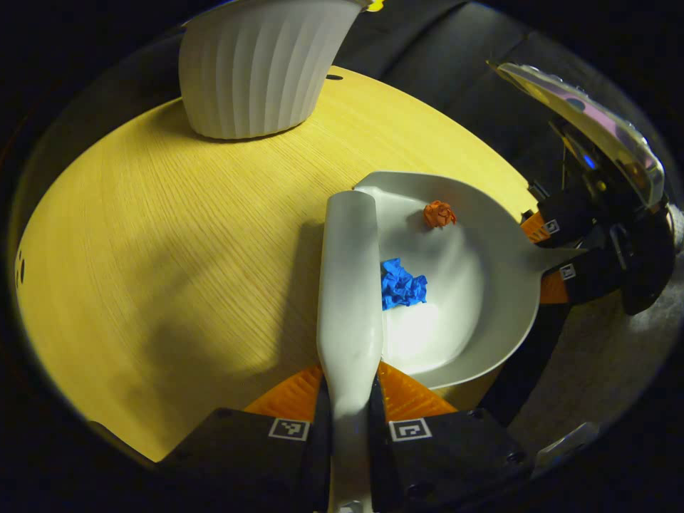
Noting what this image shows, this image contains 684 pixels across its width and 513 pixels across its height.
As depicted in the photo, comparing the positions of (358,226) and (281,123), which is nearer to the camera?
(358,226)

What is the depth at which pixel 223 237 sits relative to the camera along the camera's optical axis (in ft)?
0.583

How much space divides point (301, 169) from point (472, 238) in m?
0.200

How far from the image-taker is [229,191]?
0.195m

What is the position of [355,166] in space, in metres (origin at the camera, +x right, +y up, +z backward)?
(0.015, 0.117, -0.242)

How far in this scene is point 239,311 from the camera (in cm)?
16.1

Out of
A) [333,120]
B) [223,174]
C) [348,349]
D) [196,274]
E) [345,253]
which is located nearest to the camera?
[348,349]

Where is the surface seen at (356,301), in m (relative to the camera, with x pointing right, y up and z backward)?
(0.008, -0.027, -0.120)

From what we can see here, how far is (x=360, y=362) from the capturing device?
0.344ft

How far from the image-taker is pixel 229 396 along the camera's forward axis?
13.2 cm

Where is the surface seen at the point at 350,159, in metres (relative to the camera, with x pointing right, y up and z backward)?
(0.010, 0.129, -0.245)

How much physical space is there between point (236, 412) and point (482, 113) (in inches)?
43.41

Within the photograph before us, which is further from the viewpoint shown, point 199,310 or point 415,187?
point 415,187

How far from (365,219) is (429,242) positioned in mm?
93

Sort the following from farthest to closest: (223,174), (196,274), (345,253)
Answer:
1. (223,174)
2. (196,274)
3. (345,253)

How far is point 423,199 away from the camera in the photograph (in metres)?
0.212

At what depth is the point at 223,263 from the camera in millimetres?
170

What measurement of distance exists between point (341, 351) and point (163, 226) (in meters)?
0.200

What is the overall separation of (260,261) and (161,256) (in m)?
0.097

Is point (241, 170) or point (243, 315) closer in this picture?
point (243, 315)

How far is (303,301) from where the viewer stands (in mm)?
176

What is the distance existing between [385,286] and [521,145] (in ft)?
3.195

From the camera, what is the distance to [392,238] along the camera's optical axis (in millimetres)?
198
